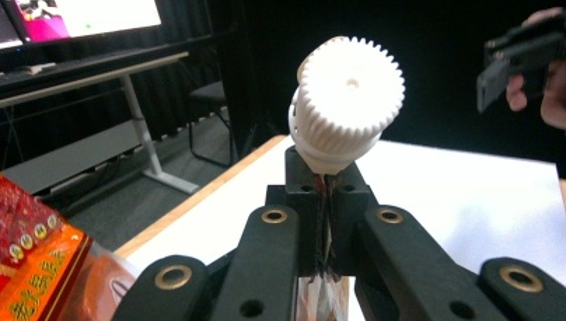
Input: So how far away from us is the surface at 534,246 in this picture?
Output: 14.3 inches.
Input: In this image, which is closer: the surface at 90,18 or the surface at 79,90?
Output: The surface at 90,18.
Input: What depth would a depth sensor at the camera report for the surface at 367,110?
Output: 2.7 inches.
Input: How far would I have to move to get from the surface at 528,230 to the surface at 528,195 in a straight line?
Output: 3.3 inches.
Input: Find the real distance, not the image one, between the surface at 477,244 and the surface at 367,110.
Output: 15.7 inches.
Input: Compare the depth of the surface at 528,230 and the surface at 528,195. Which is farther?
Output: The surface at 528,195.
